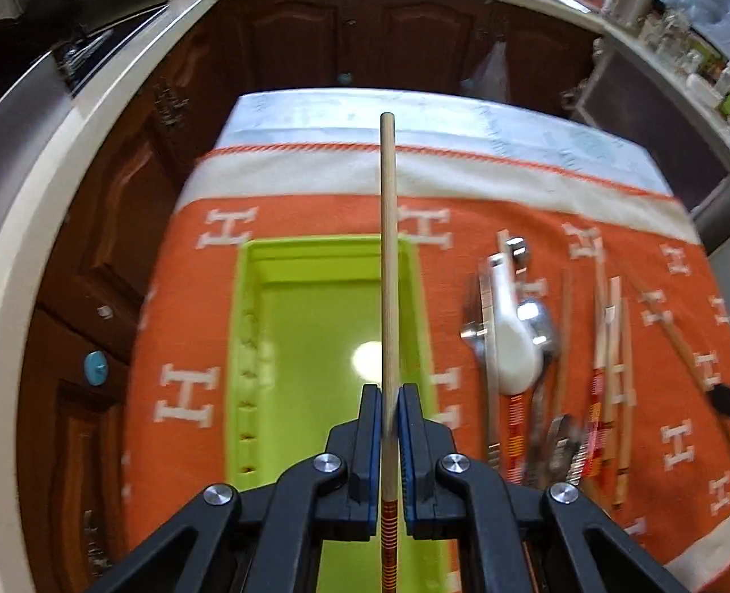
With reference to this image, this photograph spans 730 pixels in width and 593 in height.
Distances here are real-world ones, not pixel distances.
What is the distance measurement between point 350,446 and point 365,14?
96.9 centimetres

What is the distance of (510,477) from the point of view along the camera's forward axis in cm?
20.8

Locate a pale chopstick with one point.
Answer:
(388, 241)

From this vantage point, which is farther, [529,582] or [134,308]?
[134,308]

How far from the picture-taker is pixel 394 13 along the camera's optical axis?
2.245 ft

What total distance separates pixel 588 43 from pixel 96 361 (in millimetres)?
1377

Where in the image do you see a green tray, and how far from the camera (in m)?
(240,355), 0.205 m

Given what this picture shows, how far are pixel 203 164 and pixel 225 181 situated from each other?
0.05 meters

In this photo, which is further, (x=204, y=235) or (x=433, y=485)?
(x=204, y=235)

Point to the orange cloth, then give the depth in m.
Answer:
(181, 320), 0.252 m

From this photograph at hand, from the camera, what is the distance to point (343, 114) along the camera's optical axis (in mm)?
389

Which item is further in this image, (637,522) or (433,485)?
(637,522)

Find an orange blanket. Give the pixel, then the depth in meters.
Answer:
(328, 219), 0.303 meters

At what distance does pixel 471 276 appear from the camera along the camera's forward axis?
283 mm

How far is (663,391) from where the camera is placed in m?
0.24

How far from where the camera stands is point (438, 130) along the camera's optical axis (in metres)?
0.38

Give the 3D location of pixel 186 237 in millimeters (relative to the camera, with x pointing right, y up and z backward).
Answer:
(-164, 55, -290)

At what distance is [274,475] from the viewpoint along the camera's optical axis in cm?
20.4

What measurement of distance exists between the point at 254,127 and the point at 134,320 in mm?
292

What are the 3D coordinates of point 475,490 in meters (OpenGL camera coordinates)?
(0.023, -0.040, -0.062)

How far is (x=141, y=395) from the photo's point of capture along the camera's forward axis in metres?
0.23
